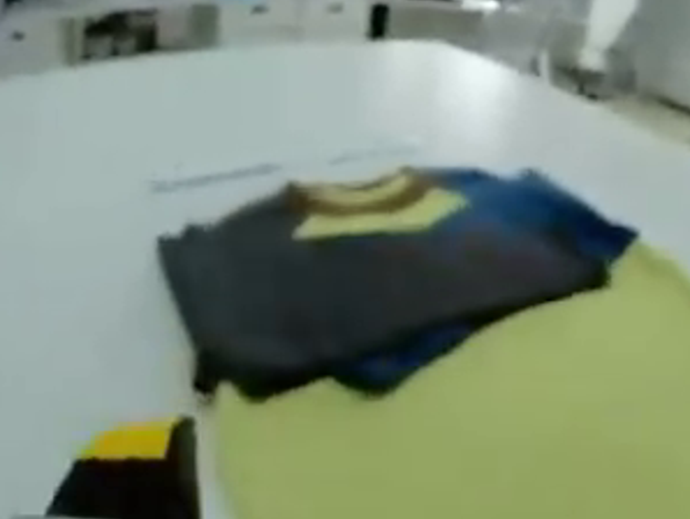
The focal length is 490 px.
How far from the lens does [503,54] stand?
2.421m

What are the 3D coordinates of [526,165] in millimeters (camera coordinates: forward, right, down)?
(504, 196, -102)

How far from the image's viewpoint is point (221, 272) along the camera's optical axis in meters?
0.318

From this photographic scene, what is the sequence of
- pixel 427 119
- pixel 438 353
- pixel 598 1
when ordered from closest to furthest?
pixel 438 353
pixel 427 119
pixel 598 1

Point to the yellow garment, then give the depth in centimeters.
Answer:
[554,483], 19.6 centimeters

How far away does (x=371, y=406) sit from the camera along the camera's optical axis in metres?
0.238

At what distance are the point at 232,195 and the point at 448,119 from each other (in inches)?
13.01

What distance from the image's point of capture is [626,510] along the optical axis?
17.7 cm

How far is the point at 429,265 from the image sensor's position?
33.1 centimetres

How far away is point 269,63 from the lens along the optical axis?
0.829 metres

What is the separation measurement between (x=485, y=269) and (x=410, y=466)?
16.2 cm

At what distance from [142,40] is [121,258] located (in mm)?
4625

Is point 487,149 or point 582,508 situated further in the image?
point 487,149

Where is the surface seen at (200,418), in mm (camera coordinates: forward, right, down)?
(229, -75, 77)

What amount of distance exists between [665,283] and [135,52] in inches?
189.03

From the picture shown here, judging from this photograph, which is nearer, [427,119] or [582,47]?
[427,119]

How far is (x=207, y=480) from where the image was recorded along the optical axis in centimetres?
20.0

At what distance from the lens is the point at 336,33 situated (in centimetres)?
233.8
